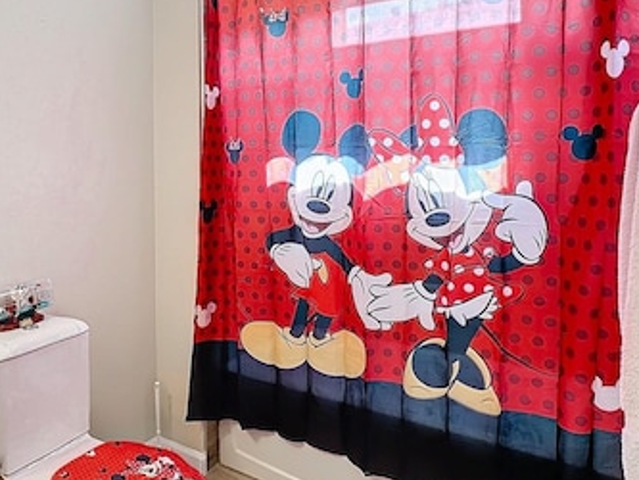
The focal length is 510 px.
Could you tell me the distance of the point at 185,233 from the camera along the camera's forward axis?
7.07 feet

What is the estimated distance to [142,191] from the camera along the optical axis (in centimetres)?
213

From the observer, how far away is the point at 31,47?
5.13ft

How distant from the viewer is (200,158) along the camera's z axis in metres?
2.06

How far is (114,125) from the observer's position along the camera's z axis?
6.34 ft

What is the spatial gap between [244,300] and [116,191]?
69cm

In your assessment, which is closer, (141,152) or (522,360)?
(522,360)

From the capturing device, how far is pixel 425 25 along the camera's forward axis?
1634 mm

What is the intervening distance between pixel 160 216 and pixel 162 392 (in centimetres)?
78

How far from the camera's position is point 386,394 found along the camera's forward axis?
75.9 inches

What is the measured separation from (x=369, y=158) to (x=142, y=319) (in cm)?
121

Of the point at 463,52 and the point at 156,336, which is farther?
the point at 156,336

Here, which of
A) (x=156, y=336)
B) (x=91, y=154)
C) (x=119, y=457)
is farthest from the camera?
(x=156, y=336)

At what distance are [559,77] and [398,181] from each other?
555 mm

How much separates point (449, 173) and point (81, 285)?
54.6 inches

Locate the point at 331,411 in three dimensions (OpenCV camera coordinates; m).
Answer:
(0.02, 0.61, 2.05)

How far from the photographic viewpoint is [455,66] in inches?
63.7

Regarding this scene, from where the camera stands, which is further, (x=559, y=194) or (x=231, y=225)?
(x=231, y=225)

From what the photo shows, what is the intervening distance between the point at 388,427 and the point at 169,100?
1.52 meters

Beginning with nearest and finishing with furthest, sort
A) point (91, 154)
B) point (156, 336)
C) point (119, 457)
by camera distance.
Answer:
1. point (119, 457)
2. point (91, 154)
3. point (156, 336)

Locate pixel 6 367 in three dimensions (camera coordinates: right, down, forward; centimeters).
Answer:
(-92, 37, 144)

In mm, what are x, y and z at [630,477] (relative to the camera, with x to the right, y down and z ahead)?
(422, 318, 859)

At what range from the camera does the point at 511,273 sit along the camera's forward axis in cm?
167
